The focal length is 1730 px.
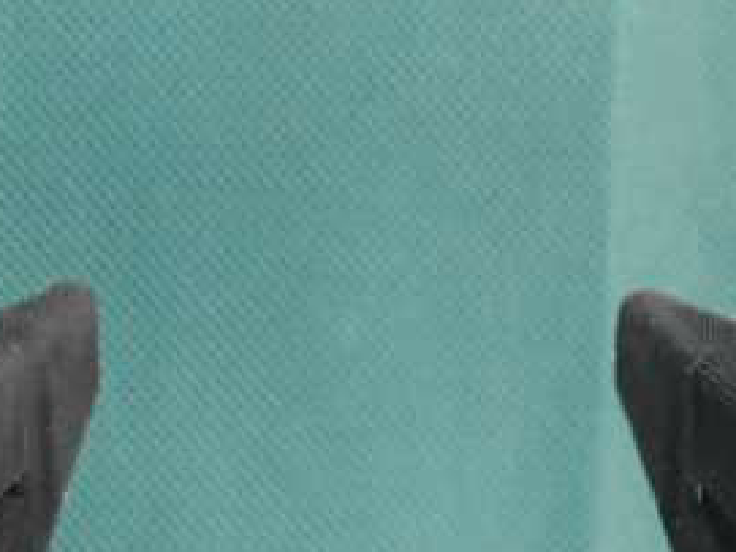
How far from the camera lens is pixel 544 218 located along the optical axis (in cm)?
22.5

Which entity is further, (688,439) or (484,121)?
(484,121)

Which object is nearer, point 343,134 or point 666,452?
point 666,452

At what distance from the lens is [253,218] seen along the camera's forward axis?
0.724 ft

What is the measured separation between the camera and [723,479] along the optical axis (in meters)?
0.134

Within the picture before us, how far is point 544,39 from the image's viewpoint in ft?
0.736

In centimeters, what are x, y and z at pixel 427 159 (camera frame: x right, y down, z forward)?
(0.8, -1.5, 22.3)

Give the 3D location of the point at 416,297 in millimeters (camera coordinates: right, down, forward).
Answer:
(6, 3, 224)

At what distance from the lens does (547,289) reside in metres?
0.226

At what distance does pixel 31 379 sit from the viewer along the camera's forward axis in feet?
0.499

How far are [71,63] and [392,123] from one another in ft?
0.136

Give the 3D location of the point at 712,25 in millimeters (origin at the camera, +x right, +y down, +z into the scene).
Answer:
(45, -33, 227)

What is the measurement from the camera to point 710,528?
0.466 feet

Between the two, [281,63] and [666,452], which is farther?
[281,63]

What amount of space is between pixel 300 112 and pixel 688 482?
0.092 metres

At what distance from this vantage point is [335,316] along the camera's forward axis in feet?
0.730

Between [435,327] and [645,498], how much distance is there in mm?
36

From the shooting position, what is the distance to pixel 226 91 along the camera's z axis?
8.65 inches

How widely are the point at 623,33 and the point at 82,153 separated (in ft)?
0.235

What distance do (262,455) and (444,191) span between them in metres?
0.041

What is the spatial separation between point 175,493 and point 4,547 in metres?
0.079
